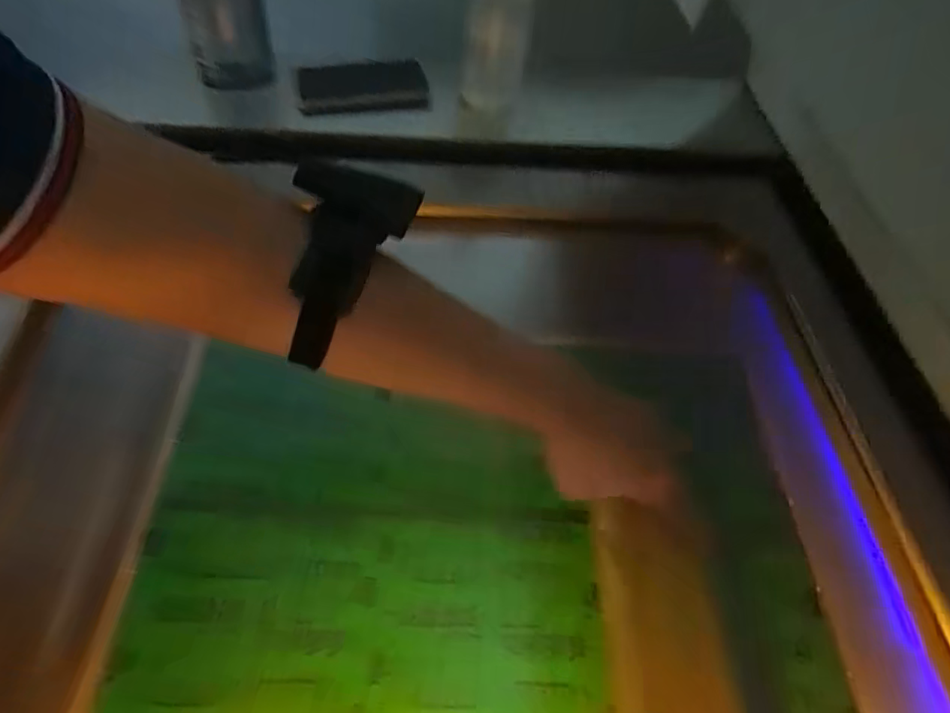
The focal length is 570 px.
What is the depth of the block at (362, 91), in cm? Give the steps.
Opposite edges: (297, 91), (428, 83)
Physical span ≈ 16.0 cm
Apparent span = √((428 − 297)² + (91 − 83)²) = 131 px
Distance = focal length × physical span ÷ apparent span = 570 × 16.0 ÷ 131 = 69.6 cm
